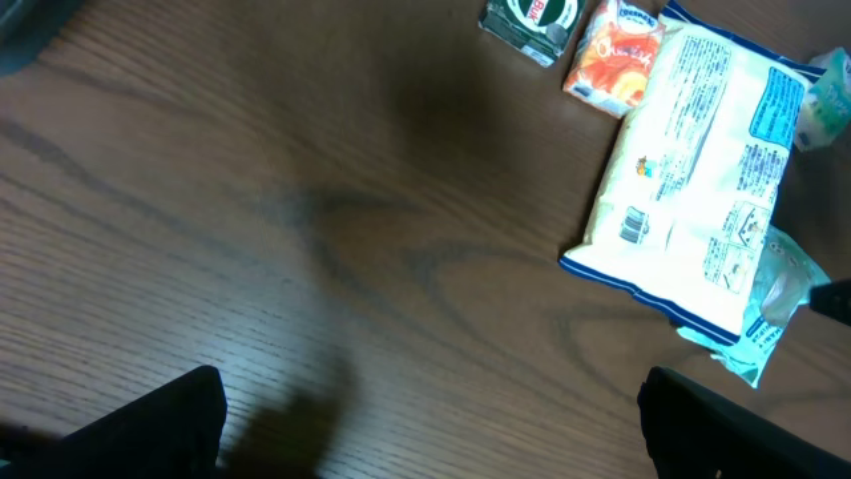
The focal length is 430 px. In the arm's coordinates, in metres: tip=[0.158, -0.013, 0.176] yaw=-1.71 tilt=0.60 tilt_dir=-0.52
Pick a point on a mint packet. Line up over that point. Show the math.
Mint packet: at (790, 273)
Spot straight below the gripper: (353, 318)
Gap right in the picture: about 0.329 m
Gap up in the picture: about 0.033 m
Picture right, in the arm's axes = (cos(yaw), sin(yaw)) = (cos(-1.71), sin(-1.71)) = (-0.139, -0.990)
Picture up, in the arm's axes = (-sin(yaw), cos(yaw)) = (0.990, -0.139)
Move = gap right * picture right + gap up * picture up = 0.329 * (-0.139, -0.990) + 0.033 * (0.990, -0.139) = (-0.013, -0.330) m
New position = tip + move = (0.158, -0.013) + (-0.013, -0.330) = (0.145, -0.343) m
Distance to move = sqrt((-0.013)^2 + (-0.330)^2) = 0.330 m
Lined up before moving (within 0.02 m)? 0.330 >= 0.02, so no
